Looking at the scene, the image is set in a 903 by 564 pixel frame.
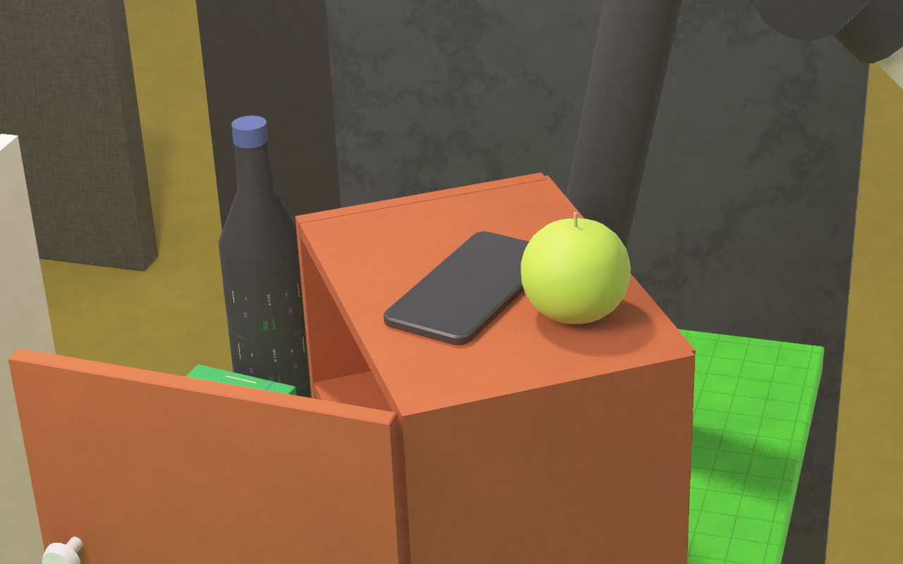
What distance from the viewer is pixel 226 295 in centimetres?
159.9

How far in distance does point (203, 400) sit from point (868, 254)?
2.461 m

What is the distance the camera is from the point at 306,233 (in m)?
1.347

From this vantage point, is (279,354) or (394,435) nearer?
(394,435)

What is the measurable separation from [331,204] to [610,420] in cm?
200.8

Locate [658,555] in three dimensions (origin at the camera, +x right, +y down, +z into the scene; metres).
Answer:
(0.147, 0.194, 1.253)

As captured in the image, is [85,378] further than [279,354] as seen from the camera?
No

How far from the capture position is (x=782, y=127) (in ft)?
5.961

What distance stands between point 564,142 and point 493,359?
0.749 meters

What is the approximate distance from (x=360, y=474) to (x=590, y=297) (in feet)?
0.632

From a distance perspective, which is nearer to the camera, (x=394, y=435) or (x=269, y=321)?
(x=394, y=435)

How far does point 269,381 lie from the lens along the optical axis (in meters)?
1.594

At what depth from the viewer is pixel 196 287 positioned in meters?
3.403

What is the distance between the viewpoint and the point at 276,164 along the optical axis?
10.305 ft

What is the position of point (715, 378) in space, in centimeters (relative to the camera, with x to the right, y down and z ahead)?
(25.4, 9.3, 170.4)

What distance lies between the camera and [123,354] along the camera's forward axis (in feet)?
10.502

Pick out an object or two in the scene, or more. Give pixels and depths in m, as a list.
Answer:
- bottle (262,270): 1.562 m

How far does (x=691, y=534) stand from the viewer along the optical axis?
1498mm
